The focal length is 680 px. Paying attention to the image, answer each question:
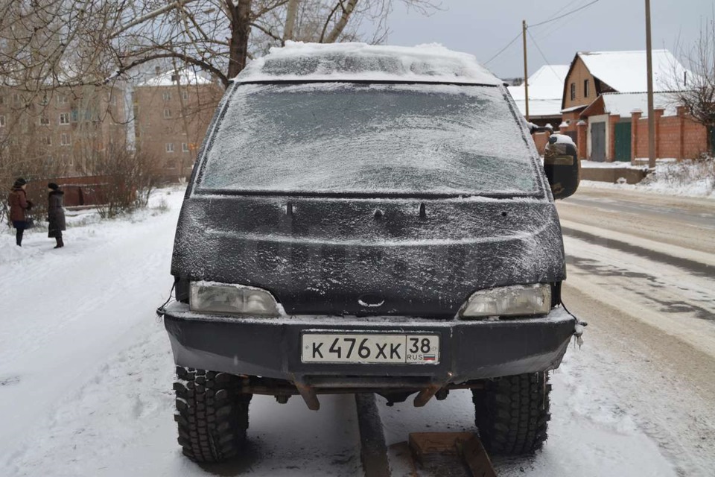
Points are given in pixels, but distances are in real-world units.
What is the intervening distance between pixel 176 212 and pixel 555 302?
2184 cm

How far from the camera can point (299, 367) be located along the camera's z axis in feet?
9.04

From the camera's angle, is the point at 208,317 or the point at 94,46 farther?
the point at 94,46

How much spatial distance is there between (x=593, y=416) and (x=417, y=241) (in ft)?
5.88

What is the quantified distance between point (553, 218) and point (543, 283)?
1.27ft

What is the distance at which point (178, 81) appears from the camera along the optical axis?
11.0m

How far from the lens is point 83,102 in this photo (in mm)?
21969

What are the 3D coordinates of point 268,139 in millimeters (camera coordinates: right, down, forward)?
(-456, -506, 3486)

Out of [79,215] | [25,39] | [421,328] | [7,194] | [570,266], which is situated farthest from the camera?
[79,215]

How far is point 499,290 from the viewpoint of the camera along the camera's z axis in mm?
2820

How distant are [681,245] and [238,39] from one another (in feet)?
23.5

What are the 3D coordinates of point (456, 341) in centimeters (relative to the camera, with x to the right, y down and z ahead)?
(40, 42, 276)

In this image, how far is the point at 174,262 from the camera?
2.94 m

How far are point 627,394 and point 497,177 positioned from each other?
1848mm

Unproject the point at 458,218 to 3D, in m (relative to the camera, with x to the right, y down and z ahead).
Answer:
(0.45, -0.09, 3.01)

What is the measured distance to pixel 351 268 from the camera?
2.82 metres

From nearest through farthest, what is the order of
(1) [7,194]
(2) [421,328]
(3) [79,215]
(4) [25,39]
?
(2) [421,328], (4) [25,39], (1) [7,194], (3) [79,215]

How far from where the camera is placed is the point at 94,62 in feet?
24.5

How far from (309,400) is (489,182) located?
134cm

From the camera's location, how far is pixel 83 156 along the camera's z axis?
75.9 feet

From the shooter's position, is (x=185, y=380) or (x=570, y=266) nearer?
(x=185, y=380)

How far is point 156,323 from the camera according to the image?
6.75 m
